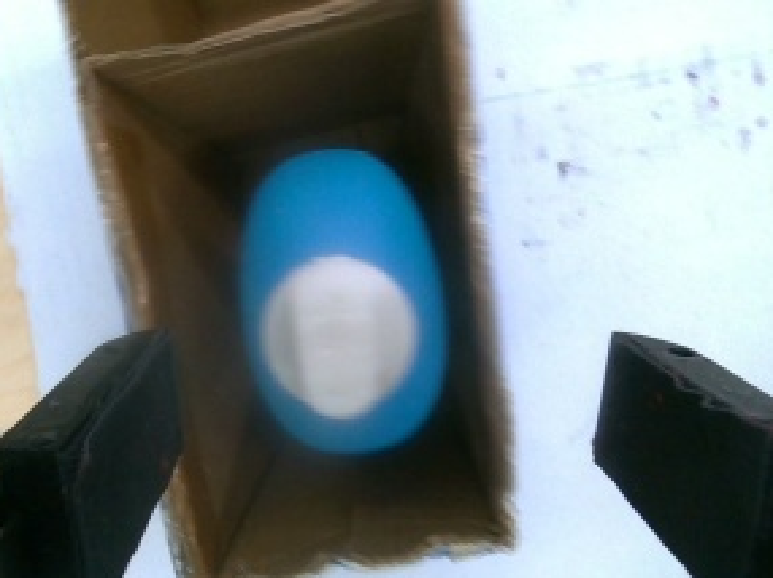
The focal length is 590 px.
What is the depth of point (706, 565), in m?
0.077
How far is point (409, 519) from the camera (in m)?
0.174
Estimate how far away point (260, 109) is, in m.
0.227
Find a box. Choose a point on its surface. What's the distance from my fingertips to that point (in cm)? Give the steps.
Where the fingertips would meet: pixel (379, 364), depth ≈ 11.4 cm
Box: pixel (231, 85), depth ≈ 18.7 cm
Forward = object depth - fingertip depth = 18.7 - 11.4 = 7.3 cm
Right of the fingertips ≈ -4.1 cm
Down from the fingertips ≈ -8.4 cm
Straight-line distance = sqrt(forward^2 + right^2 + down^2) = sqrt(7.3^2 + (-4.1)^2 + (-8.4)^2) = 11.9 cm
